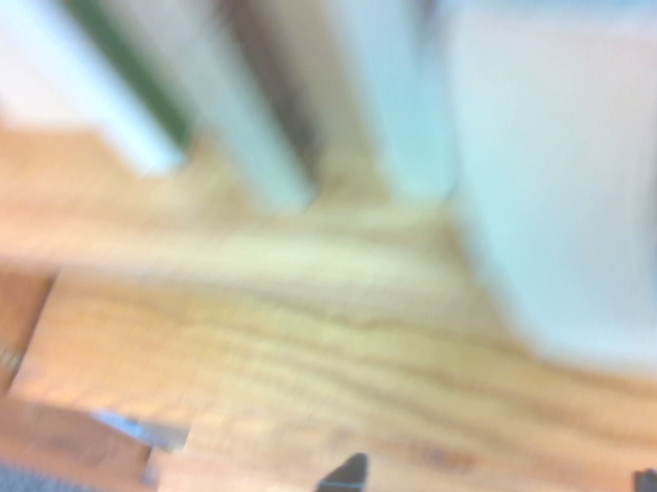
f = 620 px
Give the depth of the spot at pixel column 398, row 233 relative to the camera.
a. 1.6 in
b. 3.5 in
c. 7.7 in
d. 0.7 in
c. 7.7 in
Can you measure the spot at pixel column 113, row 38 to the spot at pixel column 419, row 408?
a. 28.3 in
b. 15.6 in
c. 4.7 in
d. 8.6 in
b. 15.6 in
At what distance from the camera does the spot at pixel column 349, row 271 appear?
a. 7.5 in
b. 4.9 in
c. 11.4 in
d. 3.3 in
a. 7.5 in
Is the spot at pixel column 419, row 408 further back in the scene than the spot at pixel column 113, row 38?
a. No
b. Yes
b. Yes
Checking: how far is the spot at pixel column 71, row 278 from my camera right now?
a. 44.9 in
b. 22.4 in
b. 22.4 in
Find the depth of the spot at pixel column 465, row 411.
a. 19.3 in
b. 8.9 in
a. 19.3 in
Say how far the spot at pixel column 465, row 411 is from the spot at pixel column 398, row 233.
a. 52.9 in
b. 6.7 in
c. 13.3 in
d. 26.5 in
c. 13.3 in
What depth does the camera see the spot at pixel column 3, row 281 at?
a. 20.3 in
b. 10.1 in
c. 5.0 in
a. 20.3 in
